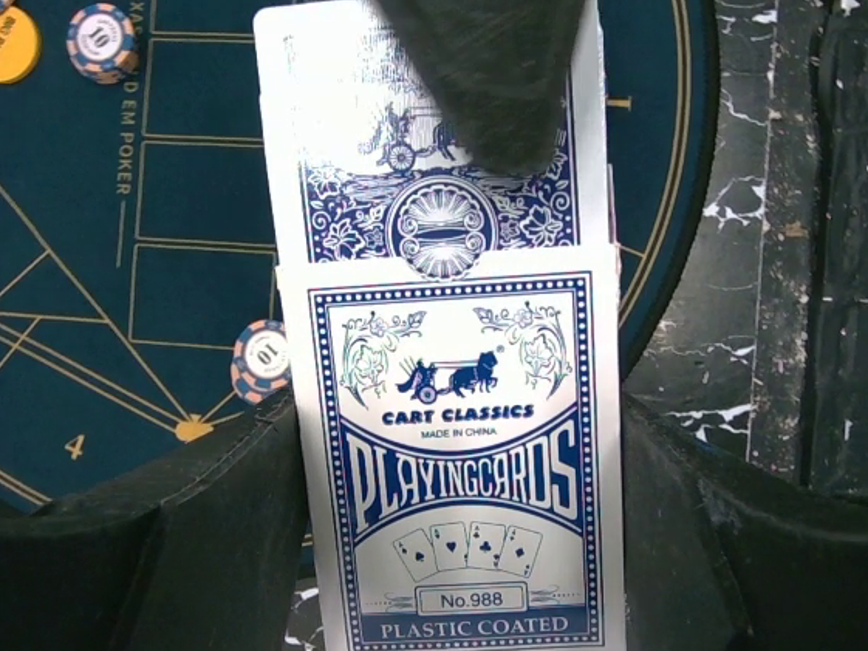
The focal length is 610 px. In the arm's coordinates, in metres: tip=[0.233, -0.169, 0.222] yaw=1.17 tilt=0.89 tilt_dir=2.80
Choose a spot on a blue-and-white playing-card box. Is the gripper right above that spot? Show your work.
Blue-and-white playing-card box: pixel (457, 489)
Spot straight below the gripper: (460, 397)
Offset right in the picture: about 0.001 m
Offset up in the picture: about -0.016 m
Picture right, in the arm's axes = (cos(yaw), sin(yaw)) = (cos(1.17), sin(1.17)) = (0.390, 0.921)
Picture up, in the arm's axes = (-sin(yaw), cos(yaw)) = (-0.921, 0.390)
Move = offset right * picture right + offset up * picture up = 0.001 * (0.390, 0.921) + (-0.016) * (-0.921, 0.390) = (0.015, -0.005) m
New position = tip + move = (0.233, -0.169) + (0.015, -0.005) = (0.248, -0.174) m
Length of the move = sqrt(0.015^2 + (-0.005)^2) = 0.016 m
Lined up (within 0.02 m)? 0.016 < 0.02, so yes
